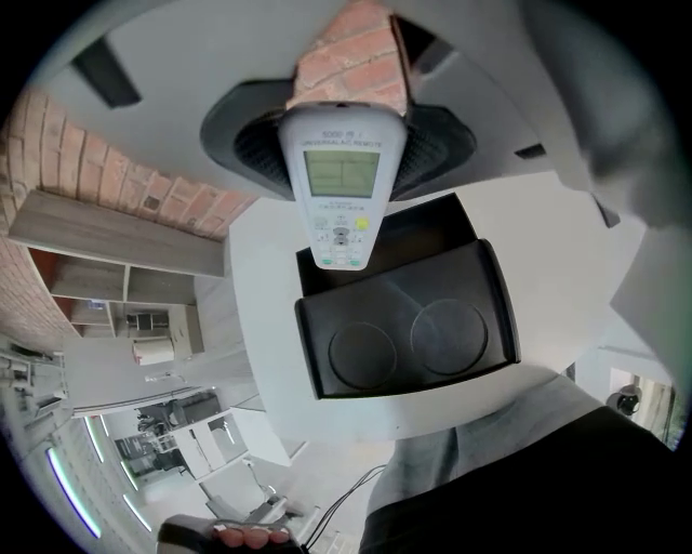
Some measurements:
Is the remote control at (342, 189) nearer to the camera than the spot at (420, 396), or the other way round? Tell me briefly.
The remote control at (342, 189) is in front.
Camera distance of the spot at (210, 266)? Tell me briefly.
Estimated at 416 millimeters.
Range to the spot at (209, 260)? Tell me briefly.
About 420 millimeters.
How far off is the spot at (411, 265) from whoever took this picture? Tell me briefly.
That's 174 millimeters.
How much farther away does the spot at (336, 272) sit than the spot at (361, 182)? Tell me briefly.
Looks like 157 millimeters.
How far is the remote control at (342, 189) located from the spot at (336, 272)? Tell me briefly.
The distance is about 157 millimeters.
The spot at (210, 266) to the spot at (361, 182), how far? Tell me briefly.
Straight line: 533 millimeters.
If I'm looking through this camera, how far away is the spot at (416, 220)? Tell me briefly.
The spot at (416, 220) sits about 191 millimeters away.
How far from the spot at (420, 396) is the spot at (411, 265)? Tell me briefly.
201 millimeters or so.
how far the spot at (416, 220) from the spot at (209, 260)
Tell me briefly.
Best guess: 552 millimeters.
